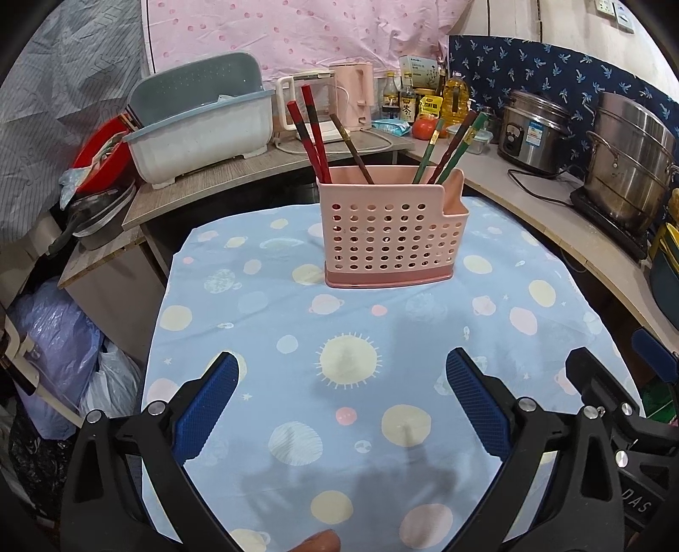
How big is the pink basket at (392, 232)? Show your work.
Actual span ≈ 16.2 cm
Edge pixels: (392, 165), (396, 286)
Apparent span = √((396 - 392)² + (286 - 165)²) = 121 px
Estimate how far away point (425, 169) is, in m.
0.309
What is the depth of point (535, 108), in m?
0.502
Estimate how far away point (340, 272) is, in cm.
34.5
